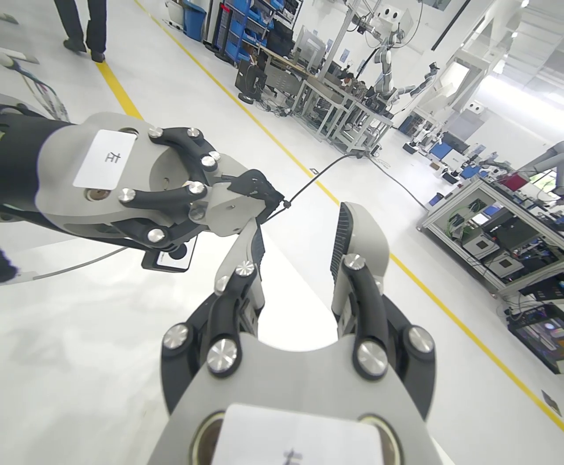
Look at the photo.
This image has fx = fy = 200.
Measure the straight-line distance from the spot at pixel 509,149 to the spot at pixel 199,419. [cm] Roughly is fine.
687 cm

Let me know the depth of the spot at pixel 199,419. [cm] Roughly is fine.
5 cm

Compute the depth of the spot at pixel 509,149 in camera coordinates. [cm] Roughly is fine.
456 cm

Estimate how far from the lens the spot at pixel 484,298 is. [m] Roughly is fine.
2.31 m

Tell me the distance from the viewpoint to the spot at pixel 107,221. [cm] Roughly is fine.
10 cm

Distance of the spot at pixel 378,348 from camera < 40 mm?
no

